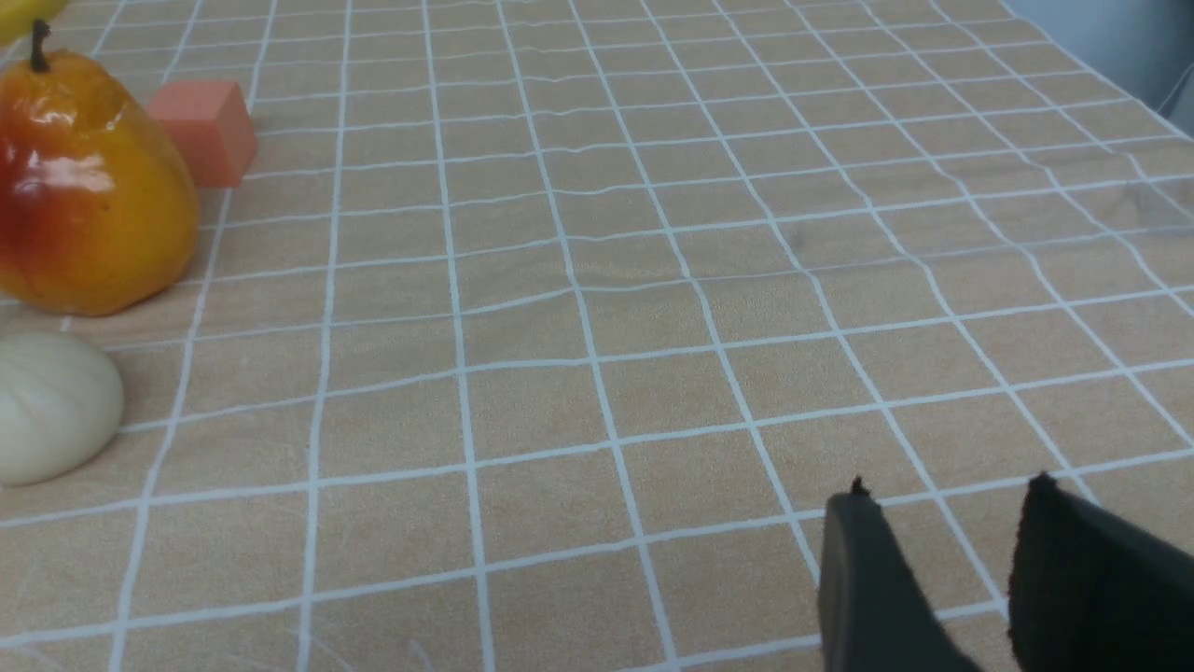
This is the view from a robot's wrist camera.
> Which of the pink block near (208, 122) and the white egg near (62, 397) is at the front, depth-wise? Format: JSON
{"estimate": "white egg"}
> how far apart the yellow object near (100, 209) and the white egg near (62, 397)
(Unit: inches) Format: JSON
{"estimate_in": 2.9}
